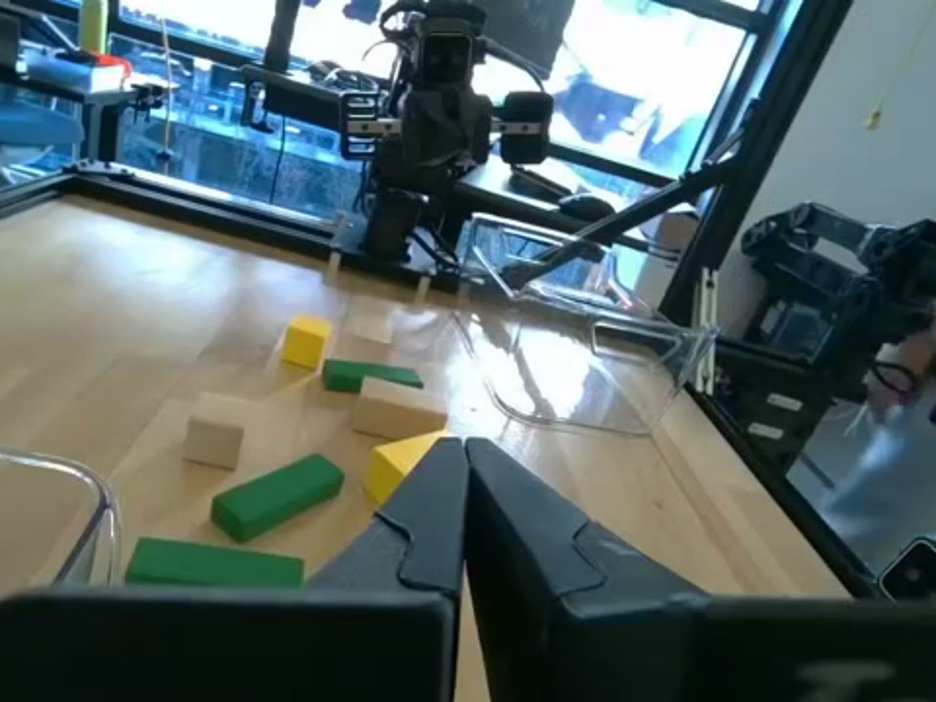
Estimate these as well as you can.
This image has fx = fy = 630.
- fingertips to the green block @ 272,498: left 0.085 meters, down 0.138 meters, forward 0.205 meters
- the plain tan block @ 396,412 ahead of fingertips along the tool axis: 0.301 meters
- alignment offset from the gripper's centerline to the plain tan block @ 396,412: left 0.017 meters, down 0.130 meters
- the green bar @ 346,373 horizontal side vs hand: left
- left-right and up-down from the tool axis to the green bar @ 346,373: left 0.057 meters, down 0.121 meters
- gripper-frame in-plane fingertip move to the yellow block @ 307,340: left 0.089 meters, down 0.102 meters
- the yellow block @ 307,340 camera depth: 0.498 meters
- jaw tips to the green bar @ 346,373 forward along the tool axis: 0.352 meters
